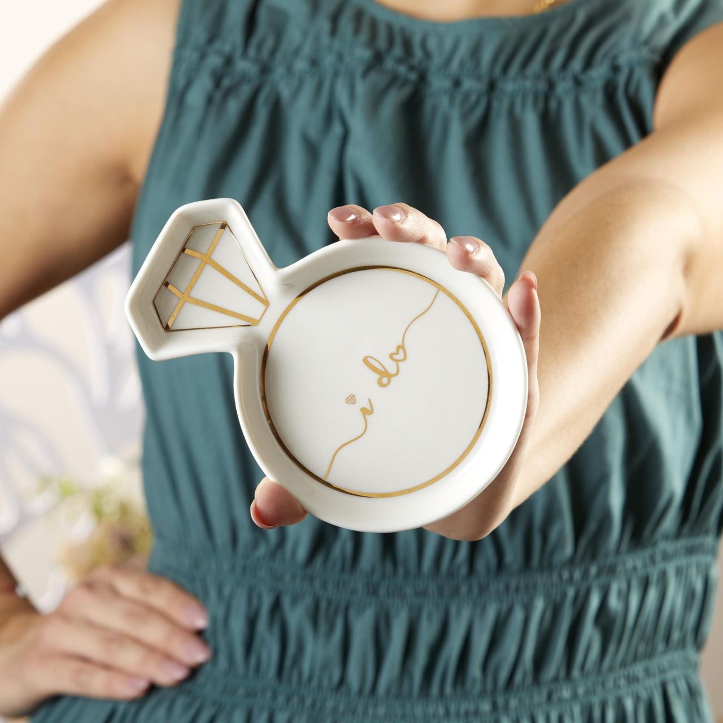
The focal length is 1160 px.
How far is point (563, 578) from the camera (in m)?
0.583
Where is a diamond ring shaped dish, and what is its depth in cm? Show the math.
Location: (343, 364)
Opposite edges: (149, 253), (508, 456)
Size in pixels = √((508 - 149)² + (456 - 253)²) = 412 px
True size ≈ 14.0 cm
Distance = focal length · true size / size in pixels = 1160 · 14.0 / 412 = 39.4 cm
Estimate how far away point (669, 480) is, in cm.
57.9
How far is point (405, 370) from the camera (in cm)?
39.0
